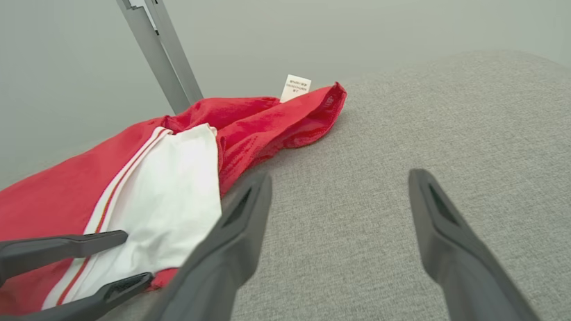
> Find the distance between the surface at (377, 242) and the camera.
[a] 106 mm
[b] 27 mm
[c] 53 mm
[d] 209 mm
d
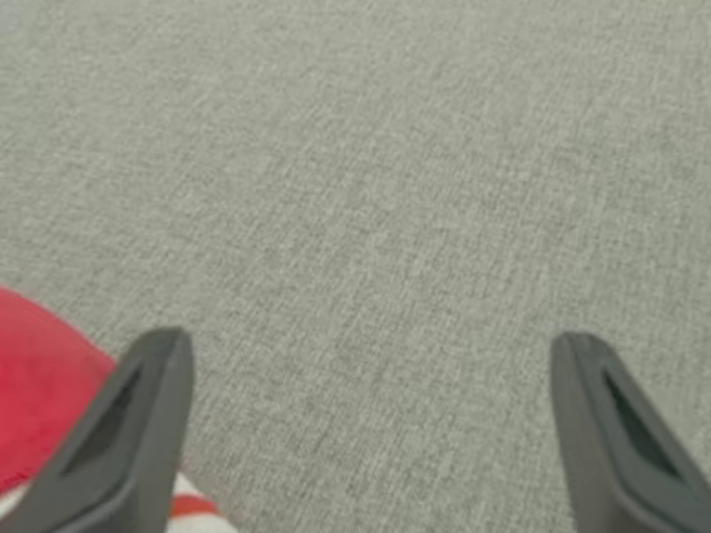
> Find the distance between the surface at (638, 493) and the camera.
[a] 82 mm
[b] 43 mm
a
